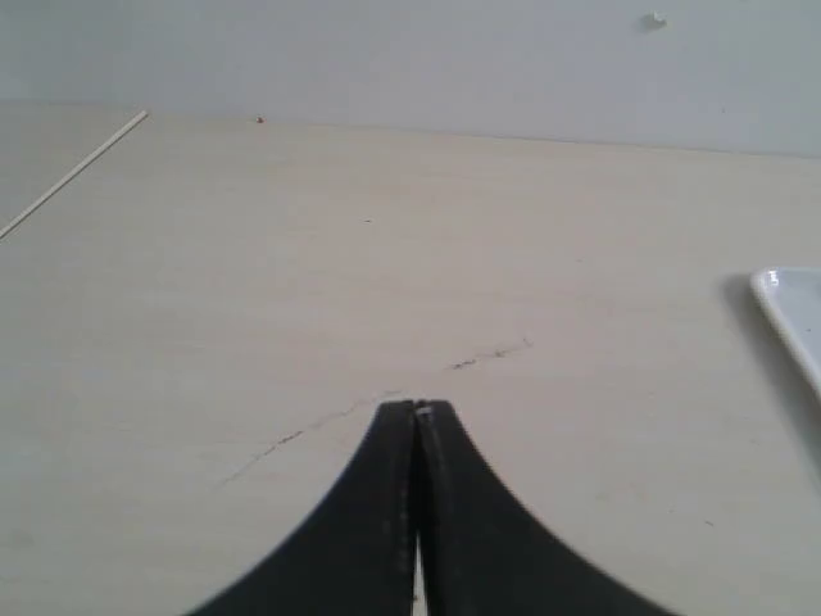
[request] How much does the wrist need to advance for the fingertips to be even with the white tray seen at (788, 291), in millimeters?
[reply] About 304 millimeters.
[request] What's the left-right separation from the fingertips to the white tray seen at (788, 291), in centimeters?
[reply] 26 centimeters right.
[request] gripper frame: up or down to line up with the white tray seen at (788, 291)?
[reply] Down.
